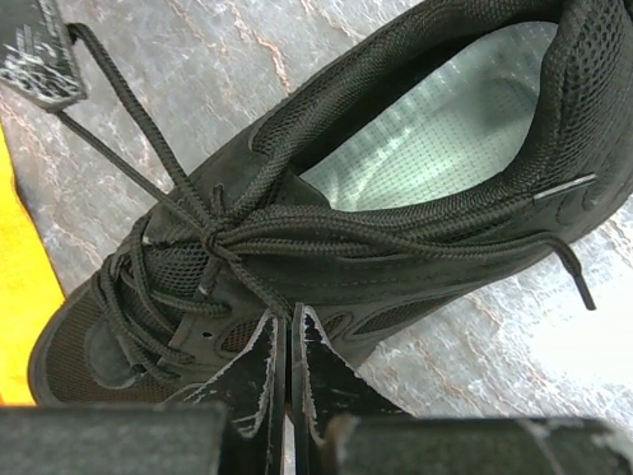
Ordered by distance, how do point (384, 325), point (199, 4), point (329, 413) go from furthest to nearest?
1. point (199, 4)
2. point (384, 325)
3. point (329, 413)

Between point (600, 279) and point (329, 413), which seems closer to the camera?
point (329, 413)

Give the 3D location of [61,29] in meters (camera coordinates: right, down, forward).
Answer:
(-0.067, -0.055, 0.131)

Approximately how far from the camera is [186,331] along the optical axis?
16.1cm

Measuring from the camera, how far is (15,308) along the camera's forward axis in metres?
0.28

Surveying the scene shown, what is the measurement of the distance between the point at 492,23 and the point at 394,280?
7.1 centimetres

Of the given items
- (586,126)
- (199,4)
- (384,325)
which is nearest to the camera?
(586,126)

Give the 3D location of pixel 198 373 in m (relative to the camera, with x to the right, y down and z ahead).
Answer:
(-0.043, 0.050, 0.178)

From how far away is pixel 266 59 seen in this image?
252 mm

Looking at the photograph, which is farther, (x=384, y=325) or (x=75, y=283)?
(x=75, y=283)

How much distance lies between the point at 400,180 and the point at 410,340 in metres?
0.08

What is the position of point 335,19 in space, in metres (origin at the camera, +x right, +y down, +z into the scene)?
(0.009, -0.104, 0.242)

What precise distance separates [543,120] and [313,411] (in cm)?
8.7

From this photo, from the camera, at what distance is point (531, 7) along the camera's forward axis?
0.11 metres

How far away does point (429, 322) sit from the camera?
0.23m

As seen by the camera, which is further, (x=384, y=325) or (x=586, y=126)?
(x=384, y=325)

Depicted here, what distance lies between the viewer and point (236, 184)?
138 mm

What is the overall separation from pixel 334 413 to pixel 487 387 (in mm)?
166

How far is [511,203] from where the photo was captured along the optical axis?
13.0 centimetres

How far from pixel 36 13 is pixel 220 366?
0.12 meters

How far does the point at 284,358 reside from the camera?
10.5 cm

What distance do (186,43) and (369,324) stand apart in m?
0.19

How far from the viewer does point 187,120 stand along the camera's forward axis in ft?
0.87
